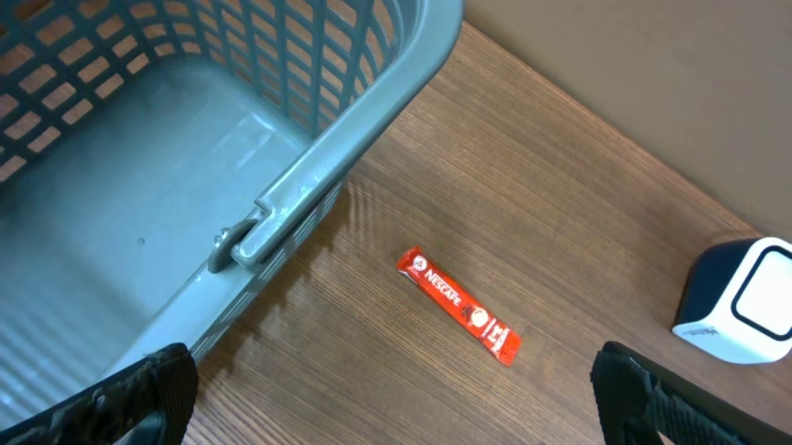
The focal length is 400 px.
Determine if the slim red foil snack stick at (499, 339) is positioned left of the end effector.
Nope.
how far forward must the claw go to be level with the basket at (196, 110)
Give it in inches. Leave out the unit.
13.9
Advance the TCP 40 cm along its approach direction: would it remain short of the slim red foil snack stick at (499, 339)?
Nope.
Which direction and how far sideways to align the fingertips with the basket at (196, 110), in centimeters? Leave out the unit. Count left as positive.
20.9
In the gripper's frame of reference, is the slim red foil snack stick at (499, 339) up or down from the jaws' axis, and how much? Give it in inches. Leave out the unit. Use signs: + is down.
8.7
